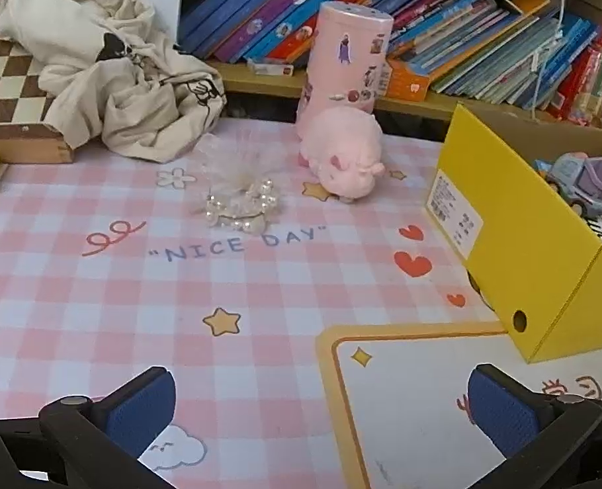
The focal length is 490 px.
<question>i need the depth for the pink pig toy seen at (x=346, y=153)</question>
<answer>roughly 45.6cm</answer>
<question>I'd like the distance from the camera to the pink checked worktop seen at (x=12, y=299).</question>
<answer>roughly 31.7cm</answer>
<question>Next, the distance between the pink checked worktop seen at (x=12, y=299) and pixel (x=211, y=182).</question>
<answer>roughly 22.6cm</answer>
